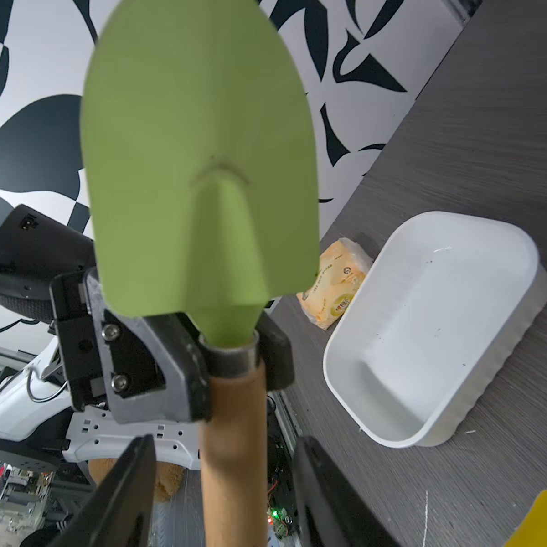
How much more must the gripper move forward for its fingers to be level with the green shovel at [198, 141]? 1.5 cm
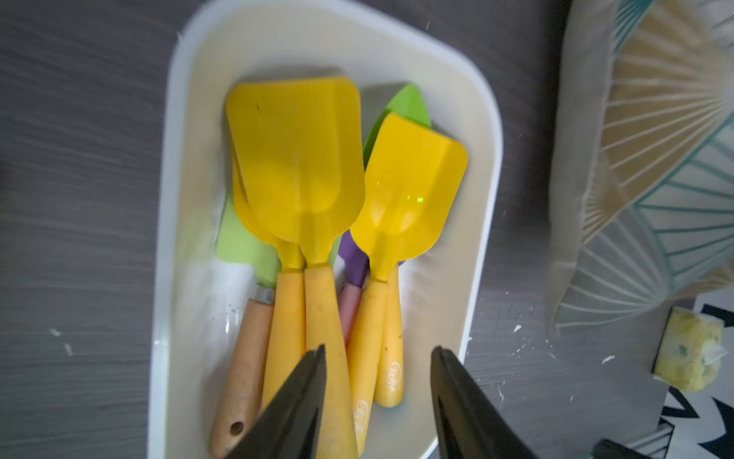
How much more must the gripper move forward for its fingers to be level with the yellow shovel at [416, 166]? 10.0 cm
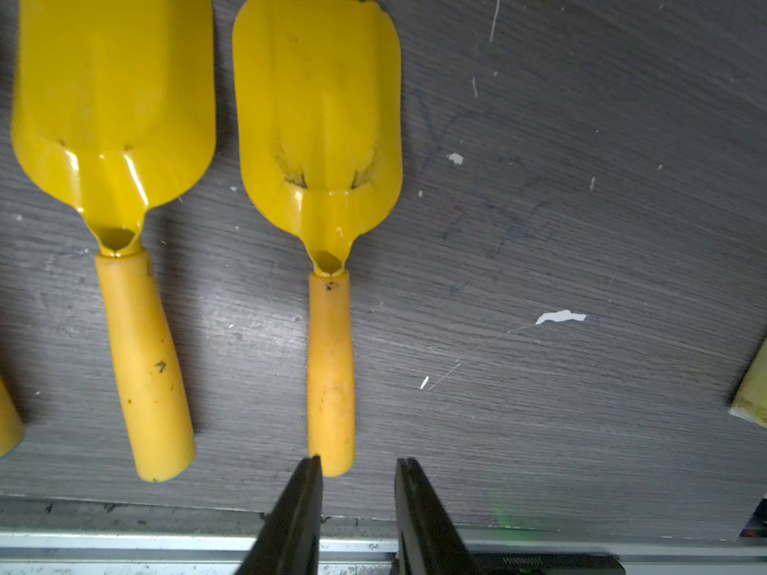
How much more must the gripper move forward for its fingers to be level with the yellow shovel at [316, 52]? 6.9 cm
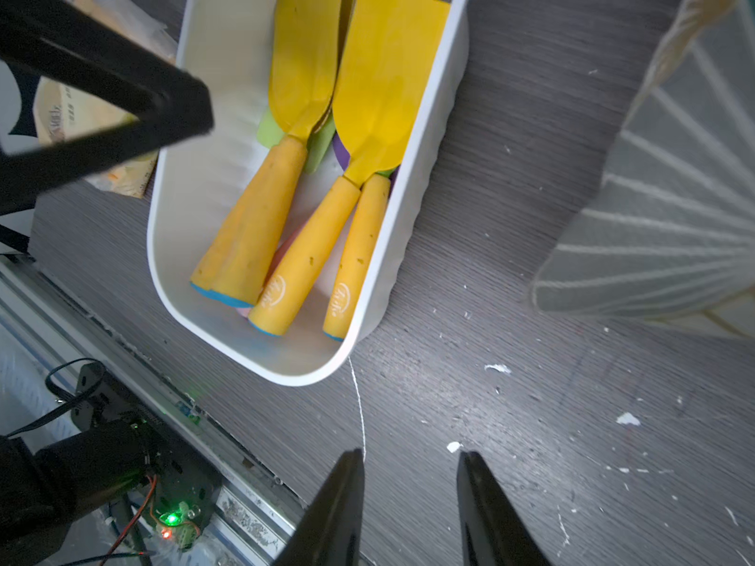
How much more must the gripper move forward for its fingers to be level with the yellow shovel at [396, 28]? 15.5 cm
